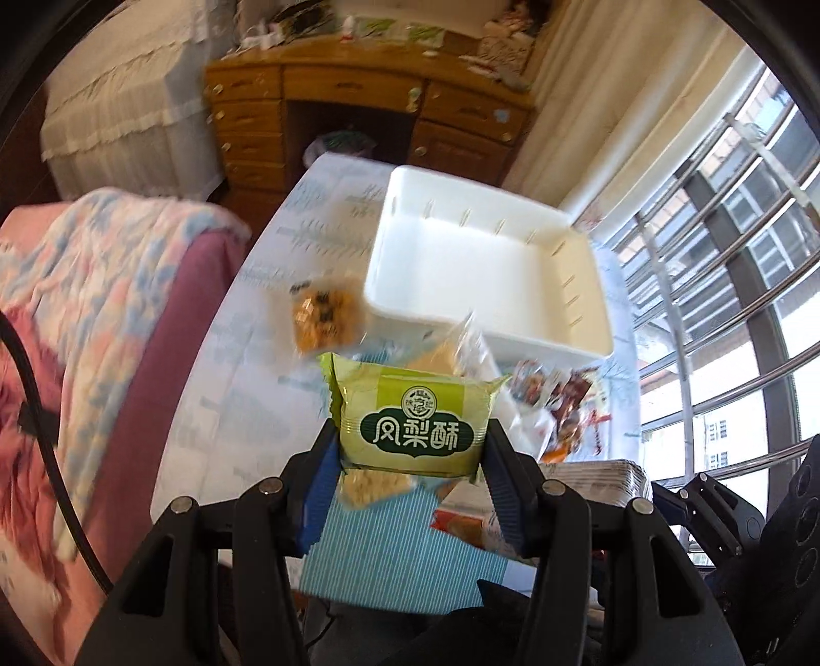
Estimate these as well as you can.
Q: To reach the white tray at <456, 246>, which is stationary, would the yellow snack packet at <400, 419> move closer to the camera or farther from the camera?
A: Farther.
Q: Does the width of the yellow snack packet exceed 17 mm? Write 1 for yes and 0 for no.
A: 1
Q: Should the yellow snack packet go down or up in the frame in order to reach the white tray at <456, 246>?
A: Up.
